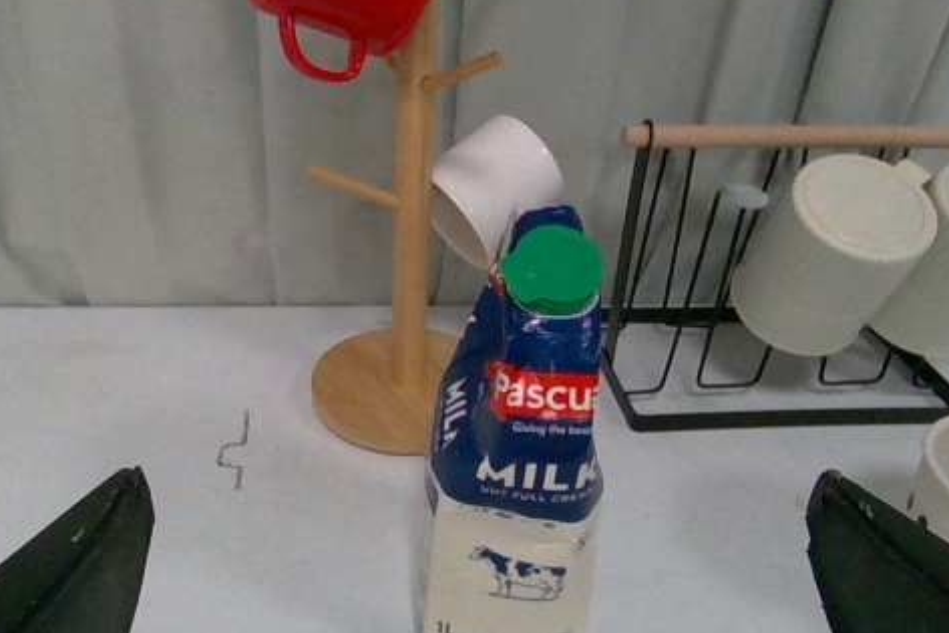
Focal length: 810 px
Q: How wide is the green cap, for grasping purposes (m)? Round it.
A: approximately 0.03 meters
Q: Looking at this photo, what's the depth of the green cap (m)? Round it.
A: approximately 0.26 meters
